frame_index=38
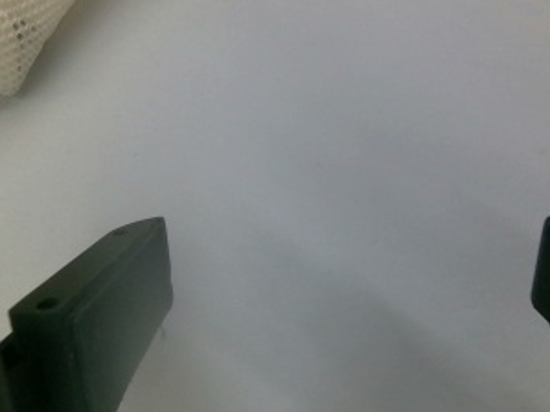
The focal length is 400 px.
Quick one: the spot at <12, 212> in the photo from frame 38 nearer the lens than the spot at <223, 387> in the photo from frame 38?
No.
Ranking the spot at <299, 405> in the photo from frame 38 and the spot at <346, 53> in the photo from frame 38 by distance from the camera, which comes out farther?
spot at <346, 53> in the photo from frame 38
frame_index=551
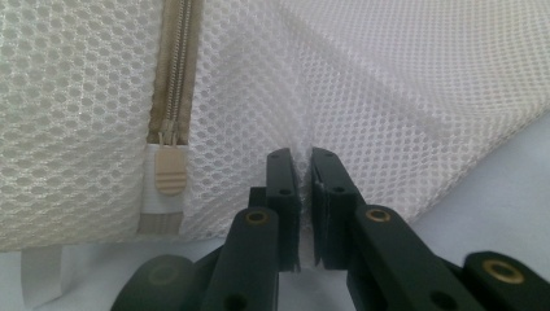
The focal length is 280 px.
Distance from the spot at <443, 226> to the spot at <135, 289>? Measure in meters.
0.123
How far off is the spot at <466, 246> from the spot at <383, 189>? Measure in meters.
0.045
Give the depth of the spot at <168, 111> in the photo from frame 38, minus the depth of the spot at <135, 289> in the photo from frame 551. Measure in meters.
0.135
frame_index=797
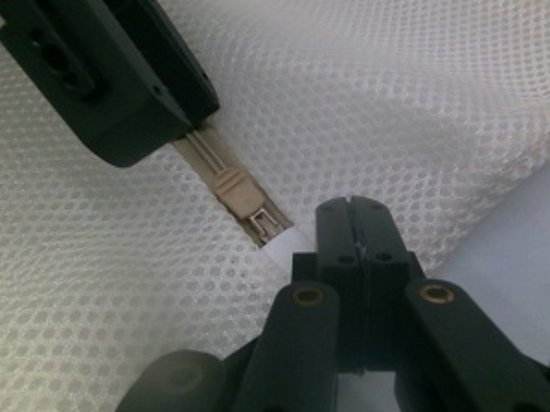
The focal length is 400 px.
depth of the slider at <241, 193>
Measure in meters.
0.102
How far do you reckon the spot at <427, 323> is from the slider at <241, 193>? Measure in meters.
0.057
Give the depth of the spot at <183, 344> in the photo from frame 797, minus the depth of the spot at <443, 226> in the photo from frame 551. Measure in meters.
-0.041
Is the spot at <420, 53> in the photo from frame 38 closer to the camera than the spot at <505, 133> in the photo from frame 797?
No.
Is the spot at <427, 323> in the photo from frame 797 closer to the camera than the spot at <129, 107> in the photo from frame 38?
Yes.
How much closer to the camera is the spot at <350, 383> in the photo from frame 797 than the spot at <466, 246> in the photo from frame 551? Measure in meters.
0.035
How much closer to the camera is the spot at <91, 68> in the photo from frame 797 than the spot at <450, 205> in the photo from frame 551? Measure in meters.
0.041
